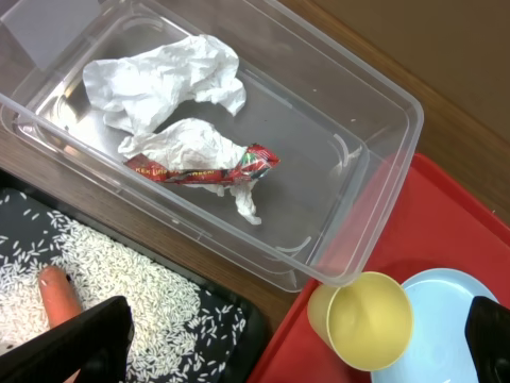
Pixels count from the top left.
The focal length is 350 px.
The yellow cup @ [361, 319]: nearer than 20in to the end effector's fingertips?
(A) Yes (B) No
(A)
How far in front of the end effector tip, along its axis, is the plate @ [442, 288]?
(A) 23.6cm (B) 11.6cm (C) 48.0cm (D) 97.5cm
(A)
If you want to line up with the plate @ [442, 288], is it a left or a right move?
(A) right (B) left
(A)
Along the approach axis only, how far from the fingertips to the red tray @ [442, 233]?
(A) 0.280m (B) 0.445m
(A)
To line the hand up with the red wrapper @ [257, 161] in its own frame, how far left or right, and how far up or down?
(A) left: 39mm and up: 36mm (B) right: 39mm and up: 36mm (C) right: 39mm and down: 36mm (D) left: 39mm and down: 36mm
(D)
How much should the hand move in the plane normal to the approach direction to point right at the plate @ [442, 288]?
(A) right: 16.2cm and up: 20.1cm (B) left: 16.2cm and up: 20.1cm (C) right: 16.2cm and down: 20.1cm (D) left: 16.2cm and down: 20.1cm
(C)
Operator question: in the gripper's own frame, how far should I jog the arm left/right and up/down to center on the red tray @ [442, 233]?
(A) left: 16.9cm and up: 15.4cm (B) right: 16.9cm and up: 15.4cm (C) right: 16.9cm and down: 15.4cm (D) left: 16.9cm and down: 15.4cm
(C)
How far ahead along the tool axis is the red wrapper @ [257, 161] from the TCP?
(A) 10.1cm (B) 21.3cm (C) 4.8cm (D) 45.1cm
(B)
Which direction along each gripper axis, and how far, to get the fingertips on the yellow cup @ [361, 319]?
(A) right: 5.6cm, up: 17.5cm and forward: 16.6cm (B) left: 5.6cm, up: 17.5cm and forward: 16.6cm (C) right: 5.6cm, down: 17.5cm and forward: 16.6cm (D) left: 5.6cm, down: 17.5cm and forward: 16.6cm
(C)
